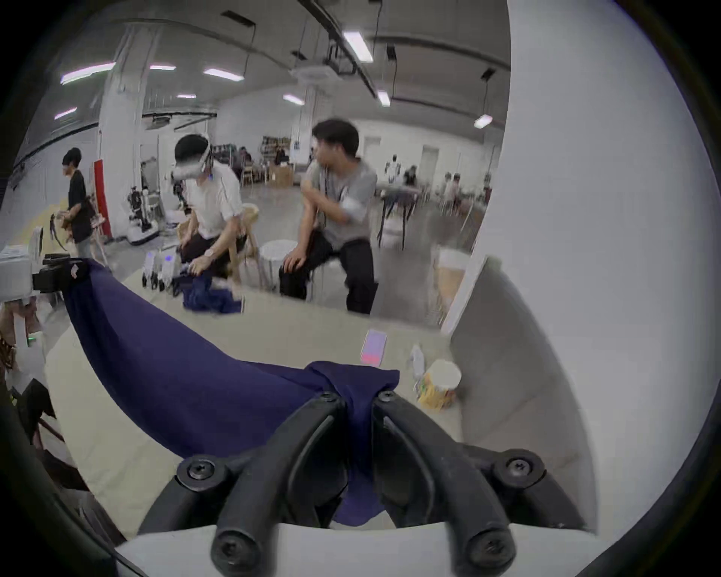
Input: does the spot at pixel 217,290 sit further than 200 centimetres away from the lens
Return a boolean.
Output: False
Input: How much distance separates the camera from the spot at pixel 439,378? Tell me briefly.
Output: Roughly 56.3 centimetres from the viewpoint.
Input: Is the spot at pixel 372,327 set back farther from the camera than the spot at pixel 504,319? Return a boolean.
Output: True
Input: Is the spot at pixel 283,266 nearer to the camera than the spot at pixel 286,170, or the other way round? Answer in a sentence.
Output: I'd say the spot at pixel 283,266.
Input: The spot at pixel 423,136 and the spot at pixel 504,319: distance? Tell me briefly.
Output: Somewhere around 752.2 centimetres.
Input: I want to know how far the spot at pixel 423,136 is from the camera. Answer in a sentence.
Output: It's roughly 570.1 centimetres from the lens.
